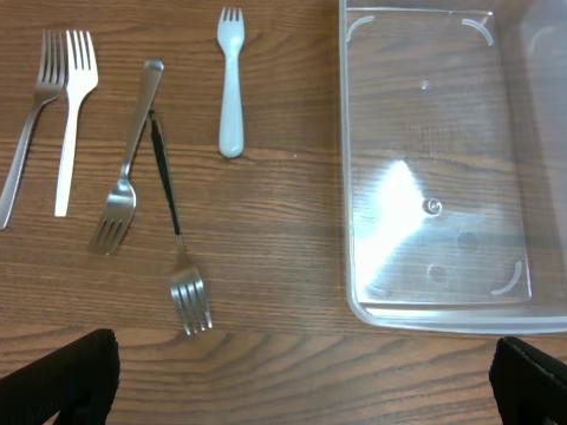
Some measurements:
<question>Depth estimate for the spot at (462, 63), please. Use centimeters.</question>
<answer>36.6 cm or so.</answer>
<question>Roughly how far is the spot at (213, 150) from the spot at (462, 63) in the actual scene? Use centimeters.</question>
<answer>I'd say 25.6 cm.</answer>
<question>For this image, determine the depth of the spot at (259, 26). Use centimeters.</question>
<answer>It's about 37.9 cm away.</answer>
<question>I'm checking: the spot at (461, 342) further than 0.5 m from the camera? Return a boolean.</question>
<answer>False</answer>
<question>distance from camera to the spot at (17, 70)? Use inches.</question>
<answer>It's 14.6 in away.</answer>
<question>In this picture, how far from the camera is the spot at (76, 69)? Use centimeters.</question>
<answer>Around 36.7 cm.</answer>
